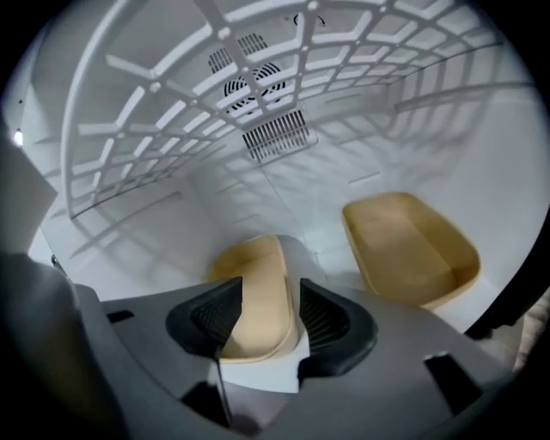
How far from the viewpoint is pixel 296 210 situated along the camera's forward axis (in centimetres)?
21.0

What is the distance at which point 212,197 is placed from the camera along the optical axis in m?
0.21

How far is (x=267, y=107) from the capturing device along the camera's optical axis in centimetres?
11.9

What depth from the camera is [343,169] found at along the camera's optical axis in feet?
0.57

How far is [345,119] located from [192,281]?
0.32 metres

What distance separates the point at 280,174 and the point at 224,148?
0.307 ft

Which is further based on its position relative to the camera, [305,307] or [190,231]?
[190,231]

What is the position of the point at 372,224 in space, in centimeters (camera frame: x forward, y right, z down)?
(17.2, 15.5, 1.2)

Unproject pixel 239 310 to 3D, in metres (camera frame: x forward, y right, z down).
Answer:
(0.091, -0.027, 0.077)

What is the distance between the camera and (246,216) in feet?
0.73

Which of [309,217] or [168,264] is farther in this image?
[309,217]

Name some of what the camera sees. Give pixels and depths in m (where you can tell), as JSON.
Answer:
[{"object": "vent grille", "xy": [276, 132], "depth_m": 0.163}, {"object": "white wire shelf", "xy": [171, 94]}, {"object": "mini fridge", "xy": [171, 215], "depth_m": 0.164}, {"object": "tan container", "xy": [250, 257], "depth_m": 0.229}]

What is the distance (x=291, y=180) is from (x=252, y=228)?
10.8 centimetres

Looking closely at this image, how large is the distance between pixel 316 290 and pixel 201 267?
0.606 feet

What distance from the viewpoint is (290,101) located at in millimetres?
116

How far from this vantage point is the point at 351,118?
14.0 centimetres

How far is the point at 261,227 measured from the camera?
227 millimetres

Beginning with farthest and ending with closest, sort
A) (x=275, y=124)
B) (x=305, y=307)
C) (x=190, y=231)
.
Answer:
(x=190, y=231) → (x=275, y=124) → (x=305, y=307)
